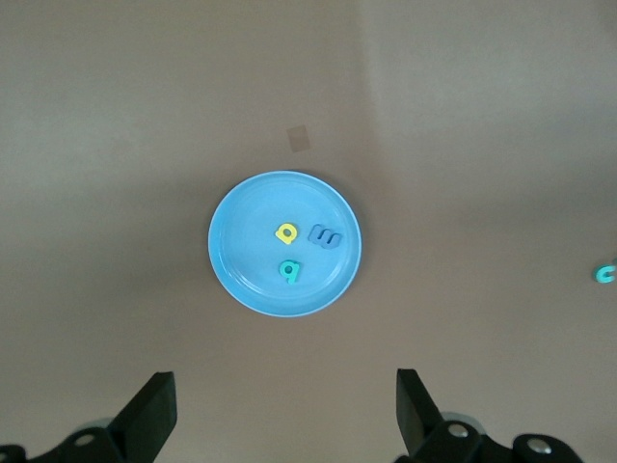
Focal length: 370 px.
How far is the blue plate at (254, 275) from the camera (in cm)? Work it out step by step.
Actual span: about 19.9 cm
Edges: (207, 244), (362, 244)
Apparent span = 362 - 207 = 155 px
Distance from the camera = focal length * actual span / apparent span = 370 * 19.9 / 155 = 47.5 cm
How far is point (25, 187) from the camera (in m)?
0.486
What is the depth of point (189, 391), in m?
0.574
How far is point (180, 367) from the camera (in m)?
0.562
